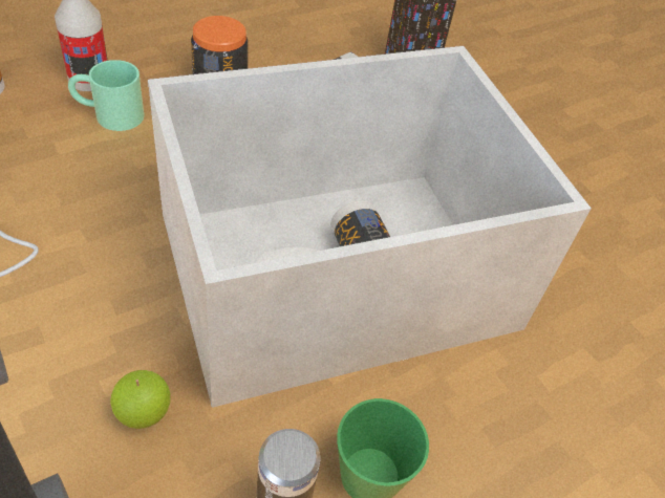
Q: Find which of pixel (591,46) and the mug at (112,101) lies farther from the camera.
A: Comparing pixel (591,46) with the mug at (112,101), the object at greater depth is pixel (591,46).
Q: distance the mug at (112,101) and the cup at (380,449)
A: The real-world distance between the mug at (112,101) and the cup at (380,449) is approximately 0.622 meters.
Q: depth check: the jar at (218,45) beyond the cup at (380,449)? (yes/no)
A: Yes.
